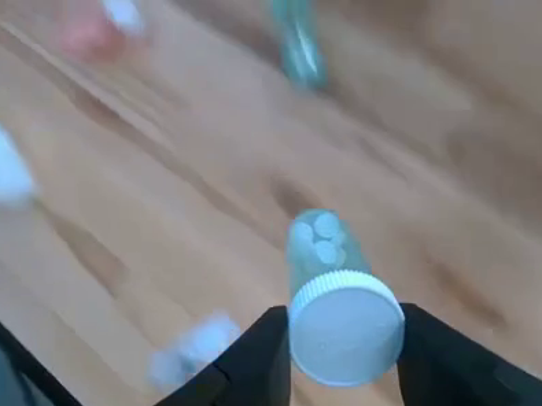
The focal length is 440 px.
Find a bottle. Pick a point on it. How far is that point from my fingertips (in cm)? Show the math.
Where the fingertips would meet: pixel (346, 323), depth ~ 10.9 cm
Bottle: pixel (328, 296), depth ~ 9.2 cm
Forward = object depth - fingertip depth = 9.2 - 10.9 = -1.7 cm
Right of the fingertips ~ -0.5 cm
Down from the fingertips ~ -0.8 cm
Total distance = sqrt(forward**2 + right**2 + down**2) = sqrt((-1.7)**2 + (-0.5)**2 + (-0.8)**2) = 1.9 cm
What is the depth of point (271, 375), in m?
0.072
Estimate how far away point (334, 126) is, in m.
0.275
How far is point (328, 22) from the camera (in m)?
0.271
